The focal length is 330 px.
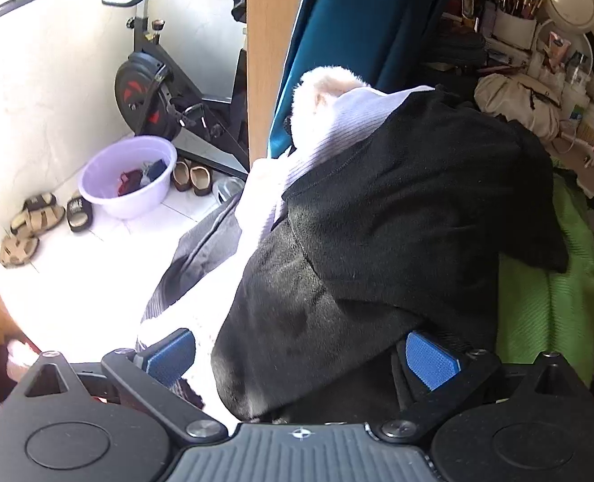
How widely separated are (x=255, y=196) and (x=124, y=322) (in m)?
0.85

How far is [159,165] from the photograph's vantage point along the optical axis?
140.0 centimetres

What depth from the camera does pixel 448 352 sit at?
10.2 centimetres

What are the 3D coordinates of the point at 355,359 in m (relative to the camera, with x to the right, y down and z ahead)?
(0.042, 0.084, 0.226)

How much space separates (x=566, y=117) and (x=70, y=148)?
2.07 m

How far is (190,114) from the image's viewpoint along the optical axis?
42.50 inches

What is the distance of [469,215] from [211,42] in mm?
1525

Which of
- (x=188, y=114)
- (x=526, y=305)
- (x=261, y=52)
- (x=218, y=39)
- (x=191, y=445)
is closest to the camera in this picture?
(x=191, y=445)

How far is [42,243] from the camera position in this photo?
3.857ft

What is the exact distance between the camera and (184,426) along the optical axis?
6.0 cm

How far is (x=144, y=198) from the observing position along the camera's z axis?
123.3 cm

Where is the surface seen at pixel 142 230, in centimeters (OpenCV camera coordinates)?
(-62.4, -4.8, 125.9)

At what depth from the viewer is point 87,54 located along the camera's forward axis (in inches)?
47.99

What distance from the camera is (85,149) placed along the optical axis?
59.54 inches

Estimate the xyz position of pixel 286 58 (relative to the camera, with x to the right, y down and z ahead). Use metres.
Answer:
(-0.018, -0.329, 0.537)

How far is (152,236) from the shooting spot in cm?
124.2

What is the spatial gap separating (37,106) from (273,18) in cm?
132.6

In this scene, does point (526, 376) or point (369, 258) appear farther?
point (369, 258)

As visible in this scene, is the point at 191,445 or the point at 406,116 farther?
the point at 406,116

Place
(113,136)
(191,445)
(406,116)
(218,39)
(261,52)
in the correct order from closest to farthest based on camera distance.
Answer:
(191,445)
(406,116)
(261,52)
(218,39)
(113,136)

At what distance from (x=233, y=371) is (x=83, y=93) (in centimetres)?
166.9

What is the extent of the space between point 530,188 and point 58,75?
1792mm

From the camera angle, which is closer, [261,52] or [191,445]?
[191,445]
